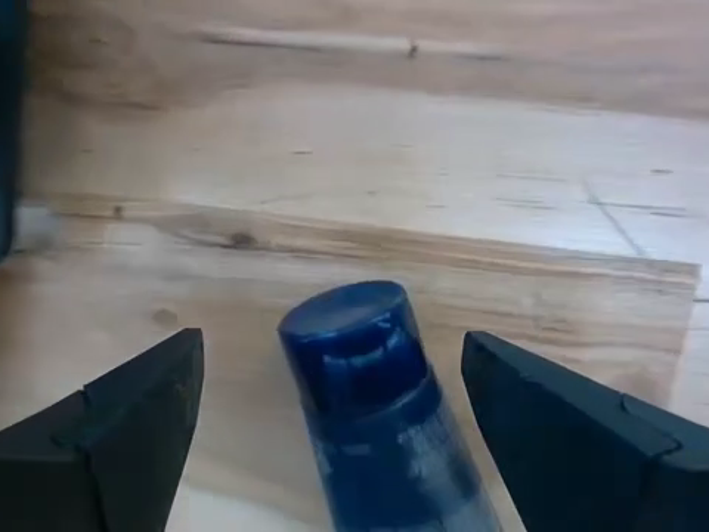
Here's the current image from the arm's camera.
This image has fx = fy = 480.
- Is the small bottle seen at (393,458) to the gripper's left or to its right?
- The small bottle seen at (393,458)? right.
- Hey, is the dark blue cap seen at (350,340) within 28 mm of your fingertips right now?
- yes
